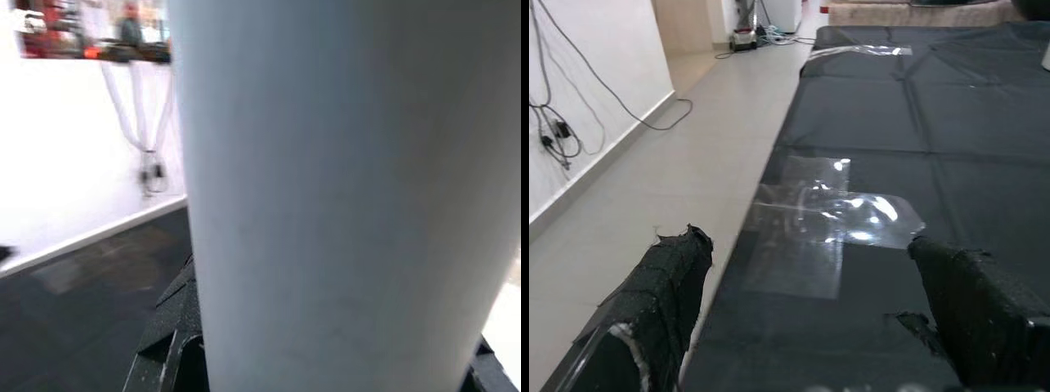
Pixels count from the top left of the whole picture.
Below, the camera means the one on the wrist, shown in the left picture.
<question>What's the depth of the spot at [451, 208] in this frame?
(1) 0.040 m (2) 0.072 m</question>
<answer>1</answer>
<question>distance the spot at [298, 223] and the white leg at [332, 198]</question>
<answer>0.005 m</answer>
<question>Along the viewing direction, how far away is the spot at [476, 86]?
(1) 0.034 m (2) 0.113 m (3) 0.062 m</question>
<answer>1</answer>
